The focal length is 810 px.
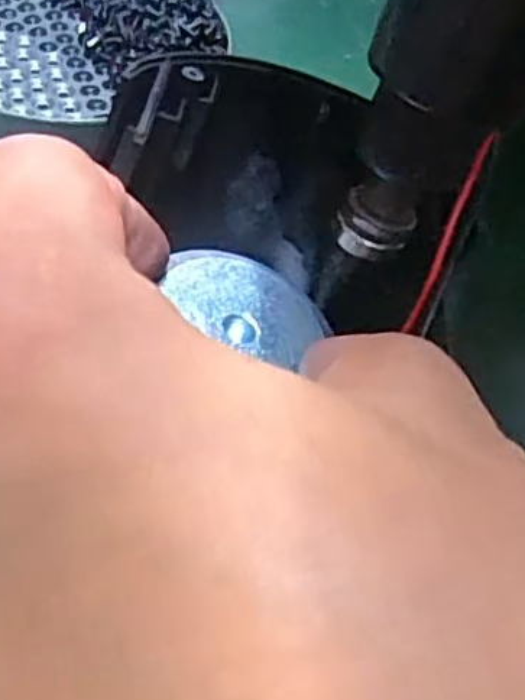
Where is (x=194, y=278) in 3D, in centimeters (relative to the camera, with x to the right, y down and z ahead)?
(-1.3, -1.4, 15.7)

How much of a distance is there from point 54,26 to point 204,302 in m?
0.18

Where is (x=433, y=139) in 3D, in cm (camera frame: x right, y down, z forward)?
(4.0, -5.0, 19.0)

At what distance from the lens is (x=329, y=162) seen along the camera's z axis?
19.3 cm

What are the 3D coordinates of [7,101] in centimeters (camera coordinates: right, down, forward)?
(-8.4, -8.1, 25.2)

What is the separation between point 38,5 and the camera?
0.29 metres

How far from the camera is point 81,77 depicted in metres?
0.27

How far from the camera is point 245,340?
0.506ft

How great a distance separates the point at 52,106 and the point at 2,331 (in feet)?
0.66

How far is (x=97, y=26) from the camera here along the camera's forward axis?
0.906ft

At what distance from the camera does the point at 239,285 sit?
0.527ft

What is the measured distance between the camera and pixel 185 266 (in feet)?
0.52

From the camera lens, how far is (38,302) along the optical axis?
7.6 cm

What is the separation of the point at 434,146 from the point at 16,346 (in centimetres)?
14.3

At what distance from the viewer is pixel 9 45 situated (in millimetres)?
271

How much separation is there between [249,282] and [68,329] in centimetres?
9.1
